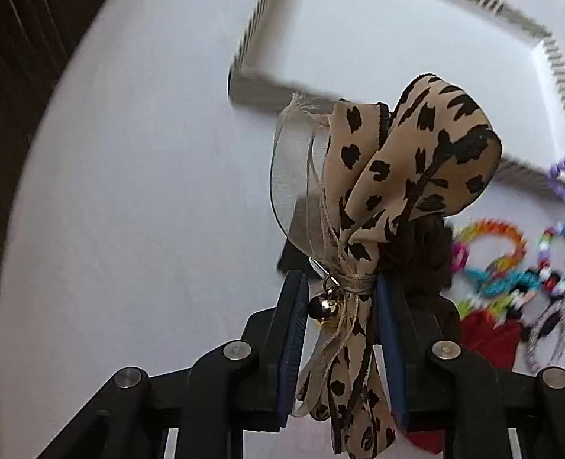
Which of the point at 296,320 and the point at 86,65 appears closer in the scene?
the point at 296,320

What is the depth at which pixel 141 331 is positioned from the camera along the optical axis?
194 millimetres

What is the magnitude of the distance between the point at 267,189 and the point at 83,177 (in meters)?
0.122

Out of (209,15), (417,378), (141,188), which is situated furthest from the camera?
(209,15)

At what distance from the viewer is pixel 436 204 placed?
88mm

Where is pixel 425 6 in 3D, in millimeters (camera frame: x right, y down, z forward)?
(143, -233, 307)

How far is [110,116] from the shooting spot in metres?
0.220

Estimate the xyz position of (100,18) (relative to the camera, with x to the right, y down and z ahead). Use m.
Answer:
(-0.159, -0.164, 0.236)

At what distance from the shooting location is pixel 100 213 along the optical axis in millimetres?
205

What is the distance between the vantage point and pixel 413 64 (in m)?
0.280

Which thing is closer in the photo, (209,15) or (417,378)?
(417,378)

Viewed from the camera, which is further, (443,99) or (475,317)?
(475,317)

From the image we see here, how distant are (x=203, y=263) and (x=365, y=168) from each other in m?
0.141

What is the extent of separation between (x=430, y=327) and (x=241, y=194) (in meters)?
0.161

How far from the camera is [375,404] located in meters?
0.109

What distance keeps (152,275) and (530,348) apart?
26.7 cm

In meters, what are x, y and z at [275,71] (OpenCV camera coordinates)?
(-0.007, -0.116, 0.252)

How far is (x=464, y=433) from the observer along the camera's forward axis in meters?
0.049

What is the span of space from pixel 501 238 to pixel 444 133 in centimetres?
22.2

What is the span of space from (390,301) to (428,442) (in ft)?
0.546

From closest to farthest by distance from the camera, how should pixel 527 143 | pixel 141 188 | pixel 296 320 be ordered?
1. pixel 296 320
2. pixel 141 188
3. pixel 527 143

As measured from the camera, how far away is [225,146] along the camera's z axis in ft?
0.755

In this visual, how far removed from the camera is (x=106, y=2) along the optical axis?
241mm
